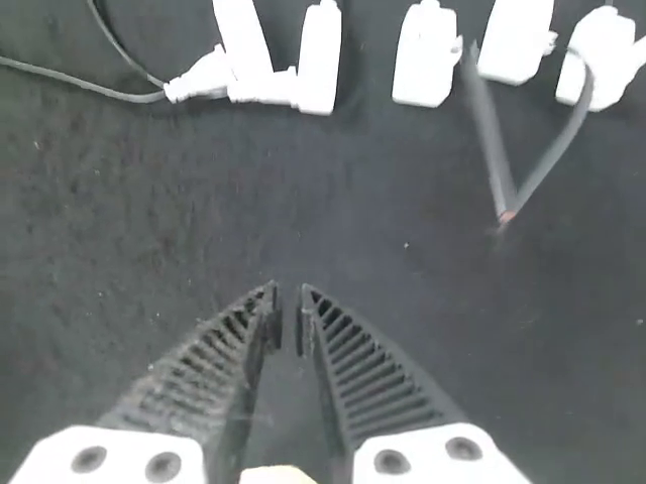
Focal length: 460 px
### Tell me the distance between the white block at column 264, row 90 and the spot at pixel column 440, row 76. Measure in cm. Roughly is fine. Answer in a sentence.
A string stretched from the white block at column 264, row 90 to the spot at pixel column 440, row 76 would measure 10 centimetres.

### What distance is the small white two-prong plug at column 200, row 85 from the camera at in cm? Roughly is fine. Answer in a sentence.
From where the picture was taken, the small white two-prong plug at column 200, row 85 is about 25 centimetres away.

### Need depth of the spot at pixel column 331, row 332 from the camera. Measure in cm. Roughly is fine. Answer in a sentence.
Along the camera's viewing axis, the spot at pixel column 331, row 332 is 11 centimetres out.

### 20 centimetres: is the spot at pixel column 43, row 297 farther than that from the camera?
yes

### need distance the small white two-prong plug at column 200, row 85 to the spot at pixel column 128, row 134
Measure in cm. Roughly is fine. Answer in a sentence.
A string stretched from the small white two-prong plug at column 200, row 85 to the spot at pixel column 128, row 134 would measure 5 centimetres.

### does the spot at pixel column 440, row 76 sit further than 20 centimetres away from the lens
yes

